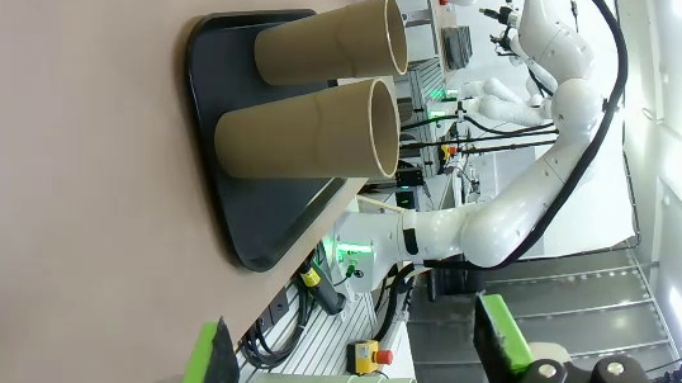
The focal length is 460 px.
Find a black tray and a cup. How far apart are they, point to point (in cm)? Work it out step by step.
Black tray: at (263, 214), depth ≈ 48.7 cm
Cup: at (350, 41), depth ≈ 45.5 cm
Gap across the image ≈ 20.4 cm
Depth gap = 48.7 − 45.5 = 3.2 cm
Straight-line distance = √(gap across the image² + depth gap²) = √(20.4² + 3.2²) = 20.6 cm
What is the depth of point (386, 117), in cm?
42.5
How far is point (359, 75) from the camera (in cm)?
49.0
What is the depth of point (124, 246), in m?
0.302
